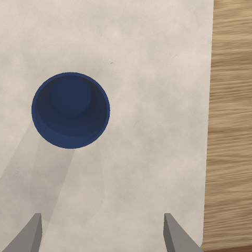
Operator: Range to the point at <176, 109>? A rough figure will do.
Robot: About 0.50 meters
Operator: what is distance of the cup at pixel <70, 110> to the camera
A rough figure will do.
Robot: About 0.48 meters
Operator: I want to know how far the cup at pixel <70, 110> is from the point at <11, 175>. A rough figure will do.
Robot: About 0.12 meters
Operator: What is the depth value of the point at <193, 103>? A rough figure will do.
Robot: About 0.50 meters
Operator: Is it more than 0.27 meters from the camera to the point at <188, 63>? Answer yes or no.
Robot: Yes
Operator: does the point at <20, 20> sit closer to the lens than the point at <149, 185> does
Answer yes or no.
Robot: Yes
